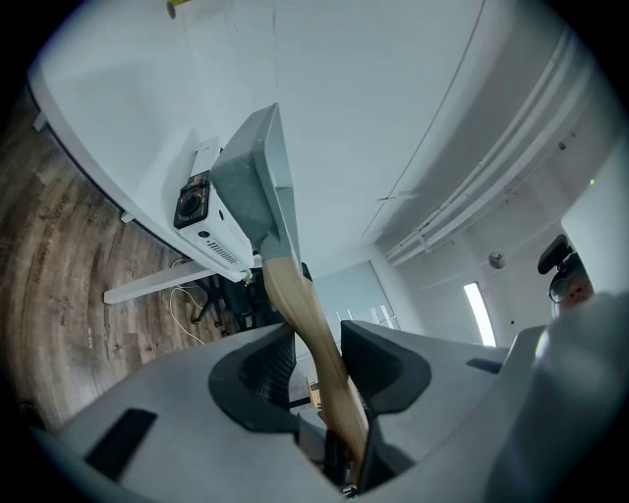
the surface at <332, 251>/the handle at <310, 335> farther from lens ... The surface at <332, 251>
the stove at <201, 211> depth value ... 0.23 meters
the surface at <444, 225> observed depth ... 1.61 meters
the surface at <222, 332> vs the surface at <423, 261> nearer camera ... The surface at <222, 332>
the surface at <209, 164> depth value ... 0.29 meters
